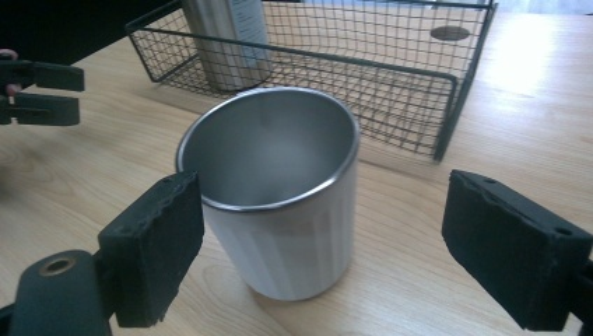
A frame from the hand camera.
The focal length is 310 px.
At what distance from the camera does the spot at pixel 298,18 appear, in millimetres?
528 mm
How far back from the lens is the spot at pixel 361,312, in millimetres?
178 mm
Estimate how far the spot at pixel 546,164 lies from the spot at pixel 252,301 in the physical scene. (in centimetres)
24.5 cm
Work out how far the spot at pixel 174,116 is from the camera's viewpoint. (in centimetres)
35.4 cm
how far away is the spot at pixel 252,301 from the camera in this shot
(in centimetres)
19.1 cm
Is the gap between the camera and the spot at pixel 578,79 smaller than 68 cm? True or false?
true
